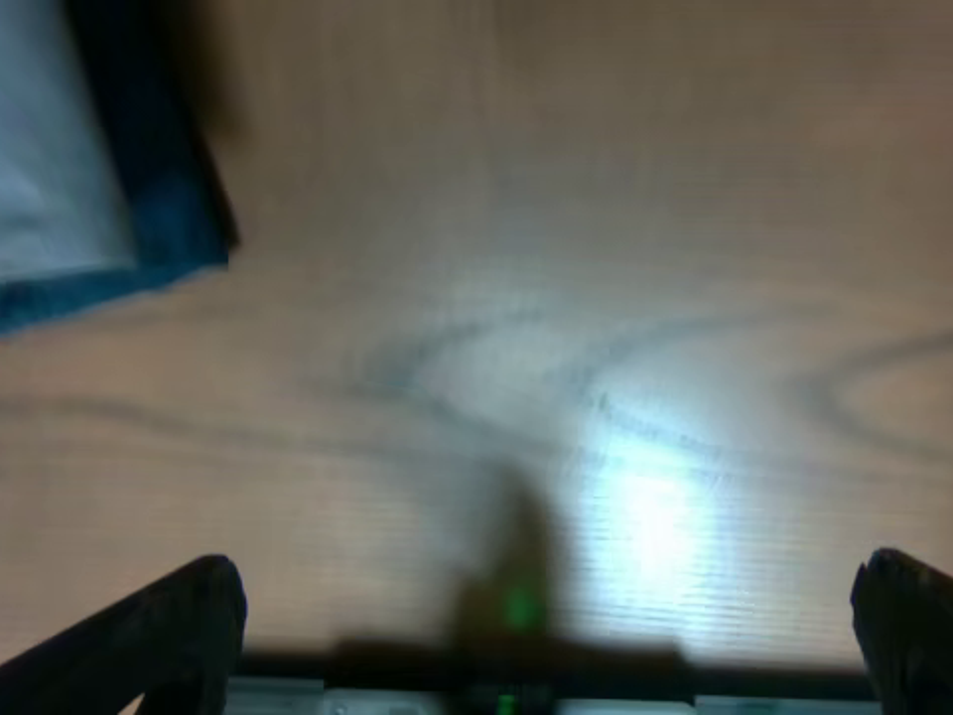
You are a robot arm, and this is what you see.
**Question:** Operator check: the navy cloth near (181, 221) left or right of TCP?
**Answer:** Left

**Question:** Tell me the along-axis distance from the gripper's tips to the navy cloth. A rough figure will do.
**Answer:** About 191 millimetres

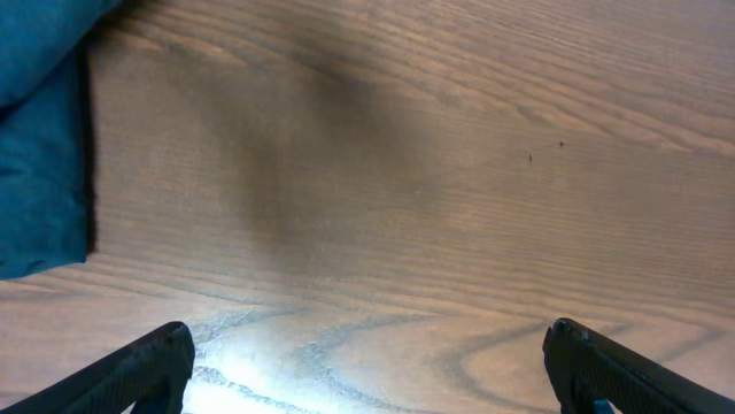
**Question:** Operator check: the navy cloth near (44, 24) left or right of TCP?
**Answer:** Left

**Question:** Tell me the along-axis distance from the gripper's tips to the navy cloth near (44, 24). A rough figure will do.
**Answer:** About 147 millimetres

